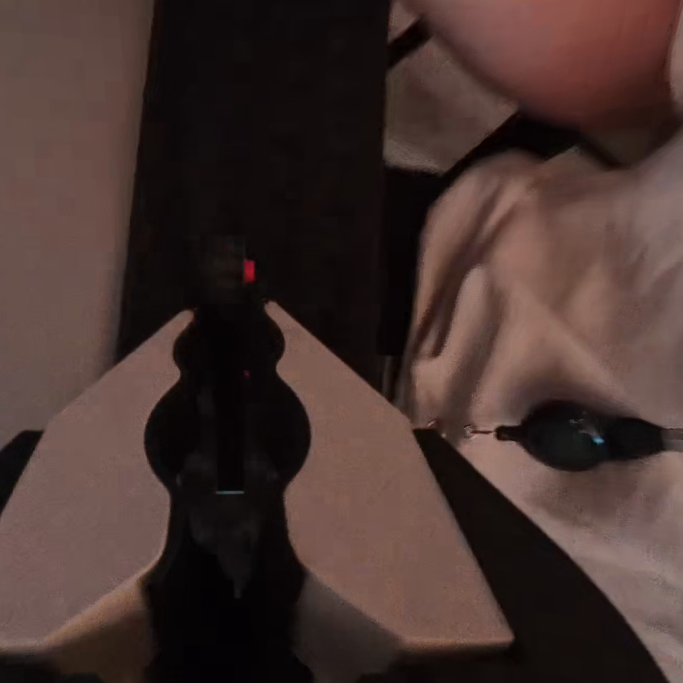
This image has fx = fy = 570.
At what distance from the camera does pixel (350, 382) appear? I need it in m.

Approximately 0.110 m

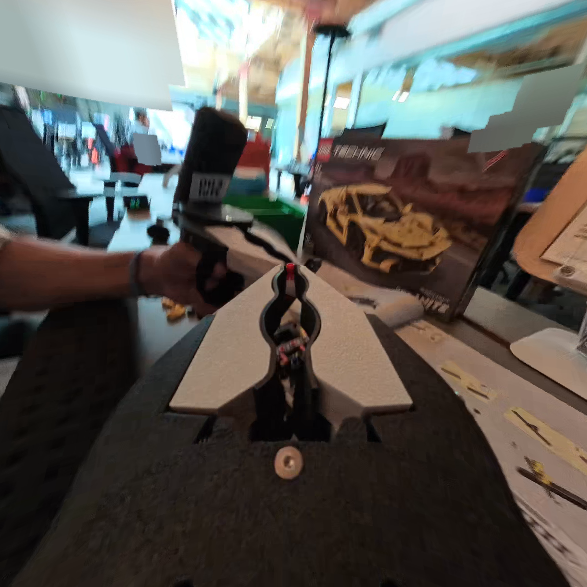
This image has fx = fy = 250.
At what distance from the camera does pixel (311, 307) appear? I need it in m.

Approximately 0.100 m

